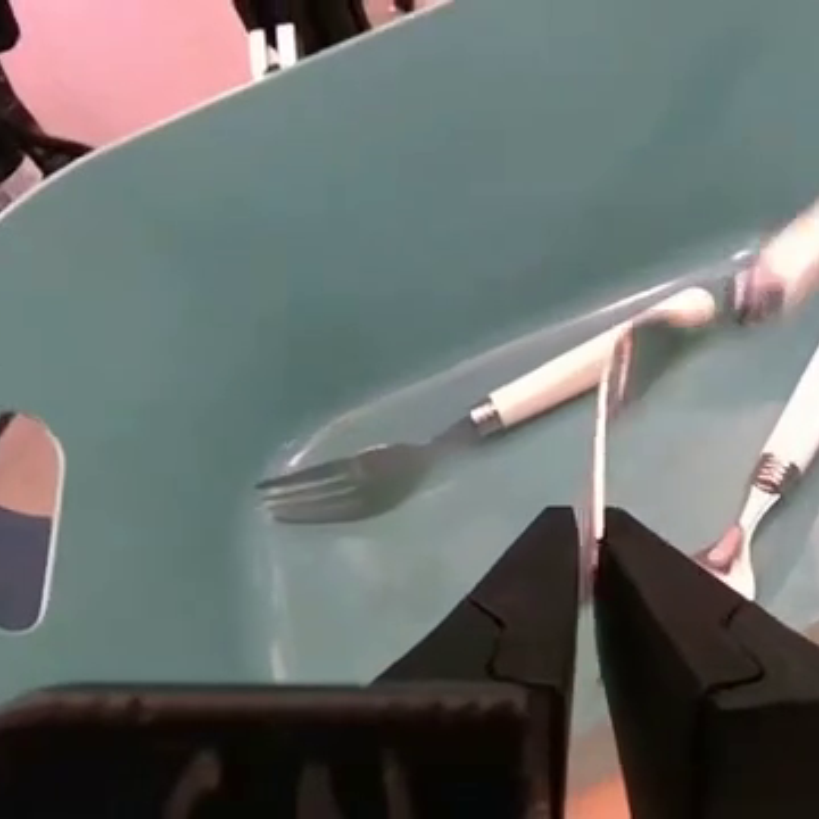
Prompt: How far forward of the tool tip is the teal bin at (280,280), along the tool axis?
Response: about 13.5 cm

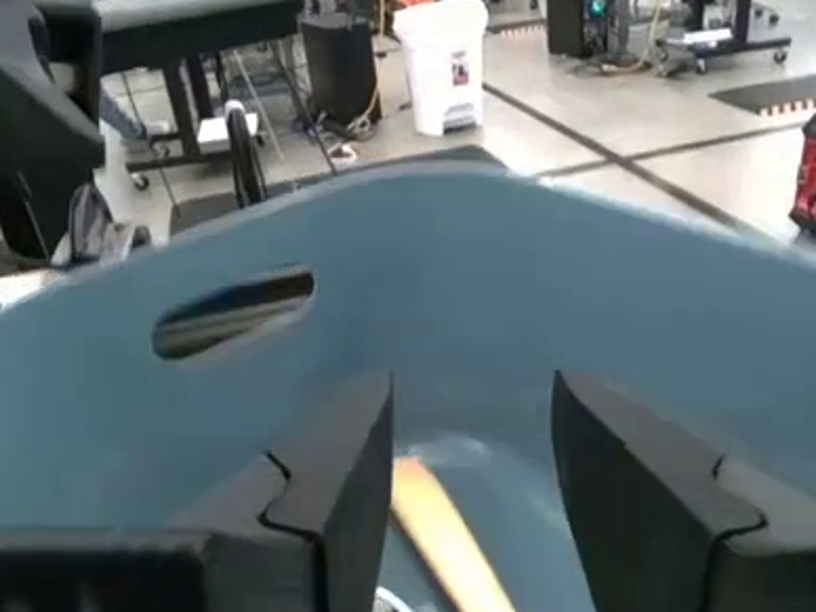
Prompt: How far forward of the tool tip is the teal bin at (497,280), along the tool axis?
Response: about 15.1 cm

